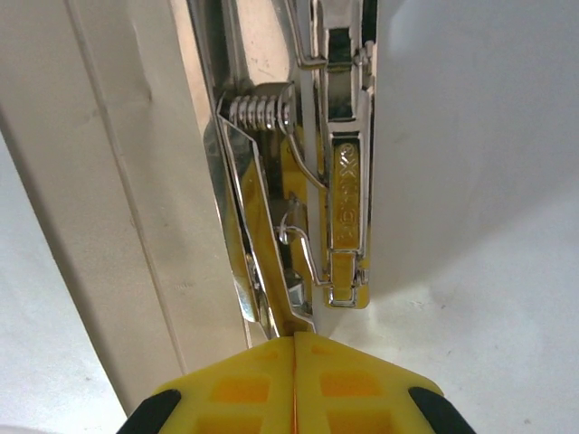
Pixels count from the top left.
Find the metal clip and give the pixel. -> (348,199)
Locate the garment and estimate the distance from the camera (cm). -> I can't tell, because I don't see any garment.
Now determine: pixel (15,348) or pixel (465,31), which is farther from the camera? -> Pixel (15,348) is further away.
